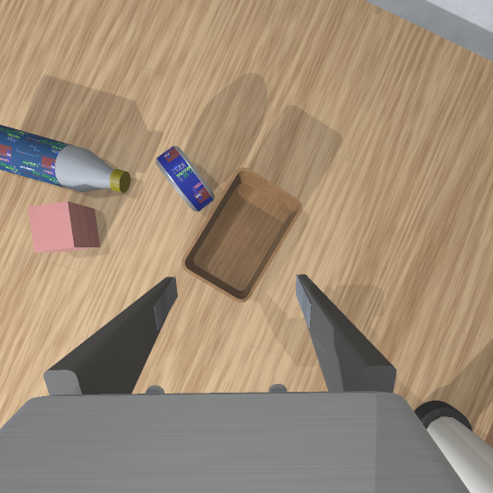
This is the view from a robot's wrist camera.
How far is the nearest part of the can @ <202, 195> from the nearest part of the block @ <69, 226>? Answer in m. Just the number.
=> 0.12
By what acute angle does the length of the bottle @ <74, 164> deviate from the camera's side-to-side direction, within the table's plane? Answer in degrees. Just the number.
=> 15
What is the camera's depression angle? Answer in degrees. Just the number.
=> 88
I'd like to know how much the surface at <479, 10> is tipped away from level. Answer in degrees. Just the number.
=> 90
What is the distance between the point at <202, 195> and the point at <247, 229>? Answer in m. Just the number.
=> 0.09
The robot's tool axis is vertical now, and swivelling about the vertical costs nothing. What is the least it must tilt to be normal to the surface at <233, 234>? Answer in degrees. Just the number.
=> 0
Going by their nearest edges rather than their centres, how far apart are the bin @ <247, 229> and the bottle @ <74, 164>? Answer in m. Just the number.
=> 0.12
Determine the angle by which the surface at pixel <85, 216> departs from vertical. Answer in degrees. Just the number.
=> 0
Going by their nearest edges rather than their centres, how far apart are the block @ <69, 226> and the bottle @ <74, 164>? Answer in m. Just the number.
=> 0.02
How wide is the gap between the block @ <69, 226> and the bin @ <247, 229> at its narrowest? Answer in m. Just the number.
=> 0.14
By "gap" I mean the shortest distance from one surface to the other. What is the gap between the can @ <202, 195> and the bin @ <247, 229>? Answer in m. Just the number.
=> 0.01
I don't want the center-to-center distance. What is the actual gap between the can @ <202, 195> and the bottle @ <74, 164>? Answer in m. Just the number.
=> 0.05
